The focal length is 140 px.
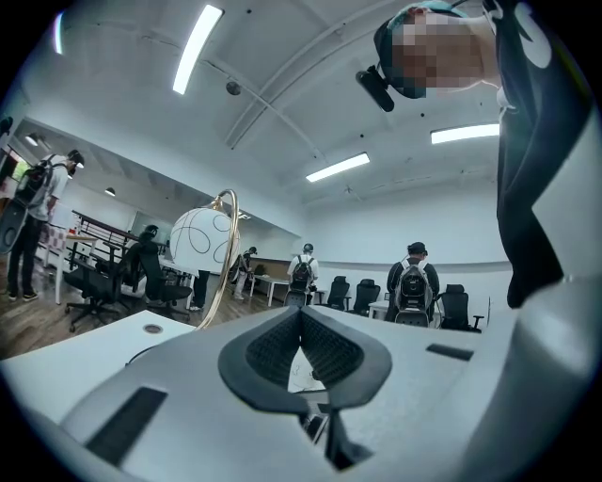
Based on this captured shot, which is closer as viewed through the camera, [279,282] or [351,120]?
[351,120]

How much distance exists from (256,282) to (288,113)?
18.018ft

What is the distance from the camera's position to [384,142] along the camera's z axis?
203.5cm

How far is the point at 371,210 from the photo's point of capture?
10.331 ft

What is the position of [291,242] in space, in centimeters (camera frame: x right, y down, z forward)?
(-26.2, 13.9, 465.3)

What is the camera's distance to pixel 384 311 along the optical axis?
5.668 feet

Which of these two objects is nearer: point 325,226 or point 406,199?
point 406,199

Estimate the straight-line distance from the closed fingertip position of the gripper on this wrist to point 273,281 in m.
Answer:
3.95

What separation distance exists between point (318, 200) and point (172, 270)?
3977 mm

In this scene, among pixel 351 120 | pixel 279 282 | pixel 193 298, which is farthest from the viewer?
pixel 279 282

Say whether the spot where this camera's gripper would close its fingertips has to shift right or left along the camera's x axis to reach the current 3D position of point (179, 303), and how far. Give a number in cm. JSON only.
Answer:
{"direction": "left", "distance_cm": 222.0}

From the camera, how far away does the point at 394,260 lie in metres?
2.57

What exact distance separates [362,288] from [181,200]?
21.860 feet

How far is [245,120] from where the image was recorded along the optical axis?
2075 millimetres

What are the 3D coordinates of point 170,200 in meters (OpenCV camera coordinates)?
(-4.910, -1.426, 4.237)

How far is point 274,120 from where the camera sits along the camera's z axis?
6.787 ft

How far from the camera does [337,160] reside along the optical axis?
108.21 inches

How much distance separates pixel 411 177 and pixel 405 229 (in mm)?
1151

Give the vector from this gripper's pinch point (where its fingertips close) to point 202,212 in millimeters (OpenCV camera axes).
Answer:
(-174, -98, 105)

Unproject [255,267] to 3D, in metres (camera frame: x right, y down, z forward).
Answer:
(-1.803, 1.227, 5.645)

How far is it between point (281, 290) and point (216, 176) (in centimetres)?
362.7

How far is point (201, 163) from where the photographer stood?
2276mm

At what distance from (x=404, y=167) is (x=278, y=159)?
2.77 meters

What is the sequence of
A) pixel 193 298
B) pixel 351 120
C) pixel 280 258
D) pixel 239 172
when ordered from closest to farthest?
1. pixel 351 120
2. pixel 193 298
3. pixel 239 172
4. pixel 280 258

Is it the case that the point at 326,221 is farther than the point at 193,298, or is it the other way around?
the point at 326,221

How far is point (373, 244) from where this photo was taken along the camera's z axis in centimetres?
293.4

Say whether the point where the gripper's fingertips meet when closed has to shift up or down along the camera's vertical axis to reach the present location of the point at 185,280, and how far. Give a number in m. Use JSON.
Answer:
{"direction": "down", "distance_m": 0.766}
